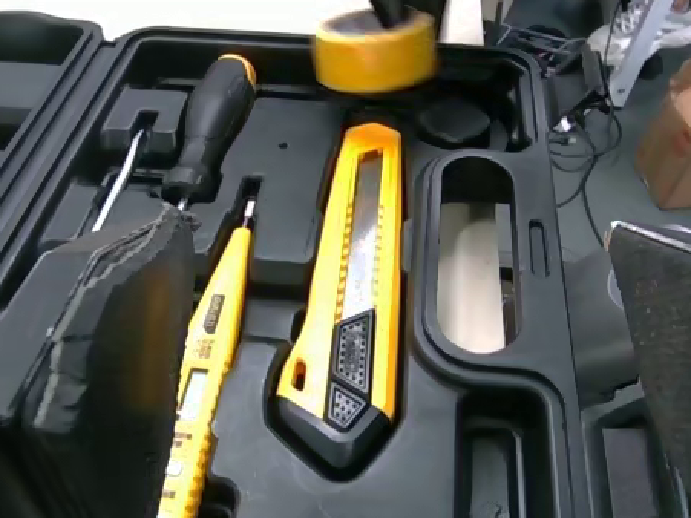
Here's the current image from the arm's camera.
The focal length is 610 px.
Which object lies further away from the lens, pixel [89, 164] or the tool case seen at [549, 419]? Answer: Pixel [89, 164]
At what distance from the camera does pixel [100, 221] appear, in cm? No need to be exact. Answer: Approx. 23 cm
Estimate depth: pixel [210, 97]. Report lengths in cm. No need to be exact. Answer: Approx. 26 cm
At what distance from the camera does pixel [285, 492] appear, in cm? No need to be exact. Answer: Approx. 16 cm
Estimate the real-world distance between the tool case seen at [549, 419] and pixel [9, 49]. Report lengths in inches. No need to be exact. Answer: Approx. 11 in
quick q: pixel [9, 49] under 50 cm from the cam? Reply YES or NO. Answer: YES
